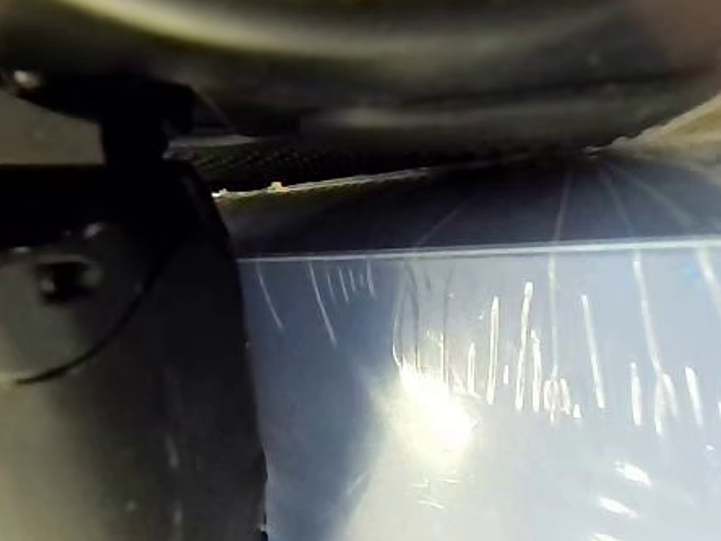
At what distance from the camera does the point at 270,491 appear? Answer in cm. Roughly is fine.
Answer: The depth is 9 centimetres.
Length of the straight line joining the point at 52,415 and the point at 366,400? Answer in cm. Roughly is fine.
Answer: ~5 centimetres
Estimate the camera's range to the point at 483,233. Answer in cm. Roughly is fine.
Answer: Maybe 7 centimetres.
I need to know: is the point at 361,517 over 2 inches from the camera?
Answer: yep
